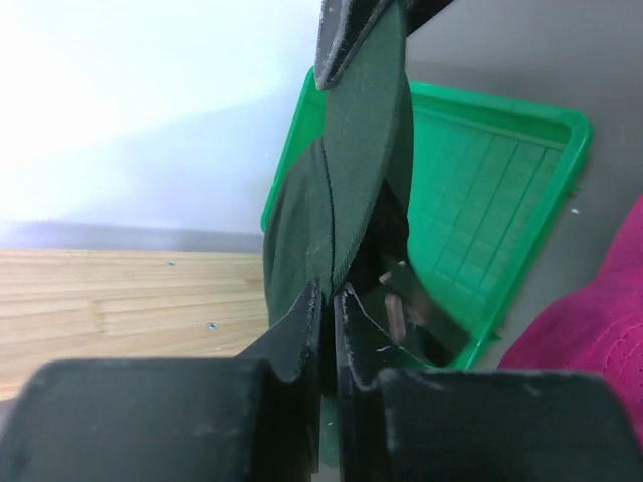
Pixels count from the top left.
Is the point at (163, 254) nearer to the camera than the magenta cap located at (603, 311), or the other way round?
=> The magenta cap located at (603, 311)
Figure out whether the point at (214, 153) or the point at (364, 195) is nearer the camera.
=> The point at (364, 195)
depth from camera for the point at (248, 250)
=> 66 centimeters
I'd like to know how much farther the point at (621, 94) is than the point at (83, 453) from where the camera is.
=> 29 centimeters
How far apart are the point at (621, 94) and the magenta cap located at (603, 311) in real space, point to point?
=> 27 centimeters
